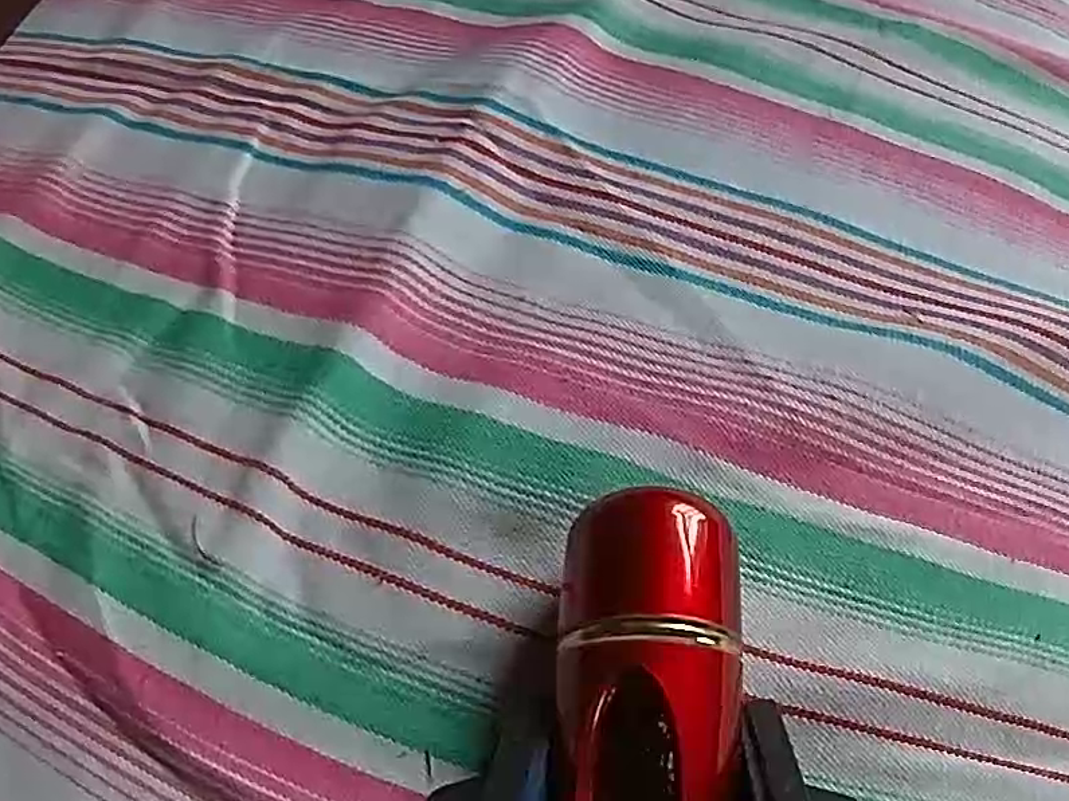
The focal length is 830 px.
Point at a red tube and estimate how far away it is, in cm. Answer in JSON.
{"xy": [645, 752], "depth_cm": 10.7}
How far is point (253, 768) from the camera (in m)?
0.123
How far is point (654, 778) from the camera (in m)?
0.106
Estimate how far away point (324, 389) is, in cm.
15.6
